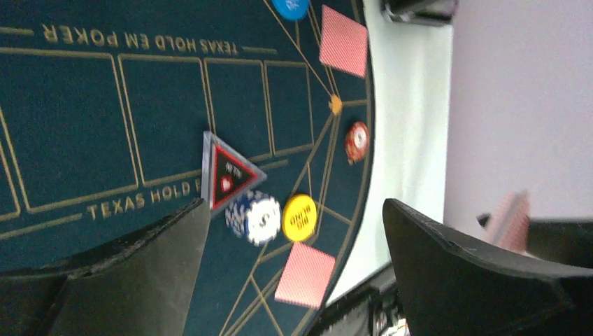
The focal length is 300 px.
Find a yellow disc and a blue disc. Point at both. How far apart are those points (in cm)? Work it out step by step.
Yellow disc: pixel (299, 216), depth ≈ 32.8 cm
Blue disc: pixel (289, 13), depth ≈ 29.7 cm
Gap across the image ≈ 20.6 cm
Depth gap = 32.8 − 29.7 = 3.1 cm
Total distance = √(gap across the image² + depth gap²) = √(20.6² + 3.1²) = 20.8 cm
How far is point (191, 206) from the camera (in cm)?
13.1
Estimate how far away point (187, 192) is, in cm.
23.9
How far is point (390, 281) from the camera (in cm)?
52.5
